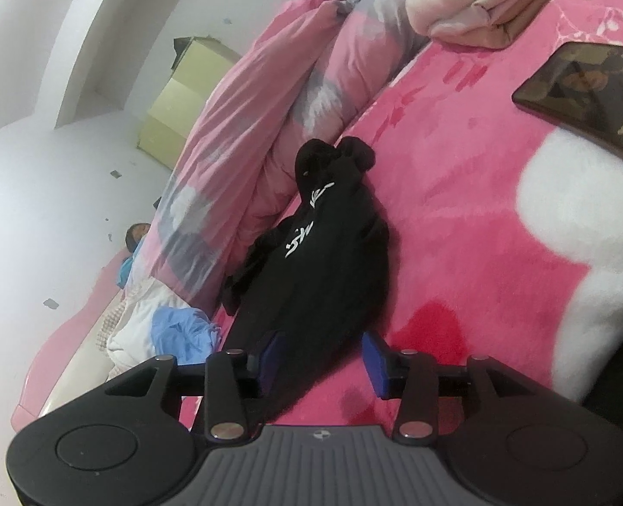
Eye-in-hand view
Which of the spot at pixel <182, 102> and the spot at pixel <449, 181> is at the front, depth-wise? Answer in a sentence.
Of the spot at pixel <182, 102> and the spot at pixel <449, 181>, nearest the camera position is the spot at pixel <449, 181>.
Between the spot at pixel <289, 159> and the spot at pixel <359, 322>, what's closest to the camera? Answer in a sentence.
For the spot at pixel <289, 159> versus the spot at pixel <359, 322>, closer to the camera is the spot at pixel <359, 322>.
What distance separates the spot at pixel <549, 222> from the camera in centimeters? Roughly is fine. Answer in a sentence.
Along the camera's viewing axis, the spot at pixel <549, 222> is 11 cm out.
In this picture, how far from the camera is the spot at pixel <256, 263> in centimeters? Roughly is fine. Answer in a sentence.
Along the camera's viewing axis, the spot at pixel <256, 263> is 66 cm out.
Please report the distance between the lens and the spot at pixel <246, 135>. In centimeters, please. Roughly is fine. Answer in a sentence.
From the lens, the spot at pixel <246, 135> is about 71 cm away.
